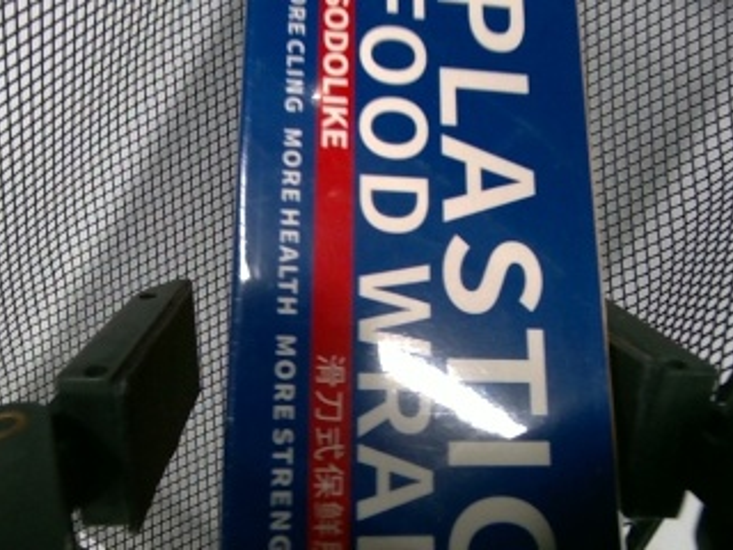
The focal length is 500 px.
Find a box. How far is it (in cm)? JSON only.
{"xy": [420, 409], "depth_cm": 7.2}
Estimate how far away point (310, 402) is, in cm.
7.6
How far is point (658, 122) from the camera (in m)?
0.156
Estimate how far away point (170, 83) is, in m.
0.177
